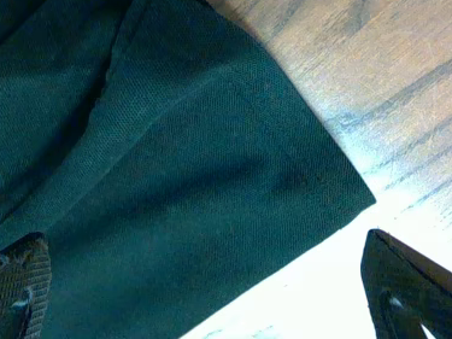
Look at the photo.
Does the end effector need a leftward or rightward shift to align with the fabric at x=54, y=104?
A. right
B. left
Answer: B
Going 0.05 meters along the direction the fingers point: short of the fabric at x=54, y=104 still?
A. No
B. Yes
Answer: B
